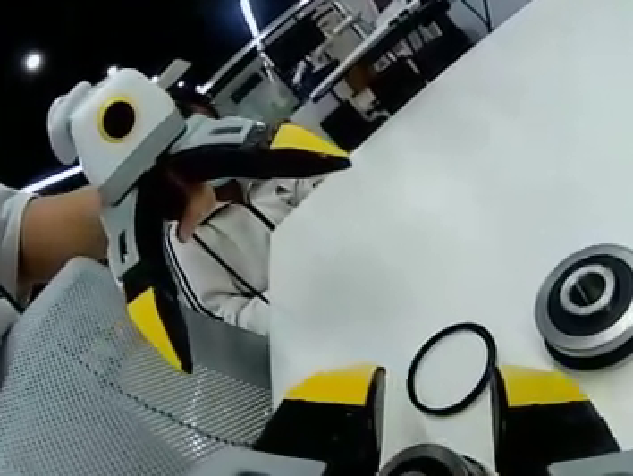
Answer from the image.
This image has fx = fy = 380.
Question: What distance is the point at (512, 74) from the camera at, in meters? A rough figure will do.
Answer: Somewhere near 0.32 m.

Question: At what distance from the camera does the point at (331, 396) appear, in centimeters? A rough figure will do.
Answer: It's 10 cm away.

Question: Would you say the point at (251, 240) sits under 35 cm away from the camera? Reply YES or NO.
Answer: NO.

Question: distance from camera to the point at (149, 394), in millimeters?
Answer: I'd estimate 228 mm.

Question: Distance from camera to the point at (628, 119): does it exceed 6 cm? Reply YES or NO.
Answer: YES.

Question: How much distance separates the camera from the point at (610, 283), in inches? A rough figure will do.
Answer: 4 in or so.

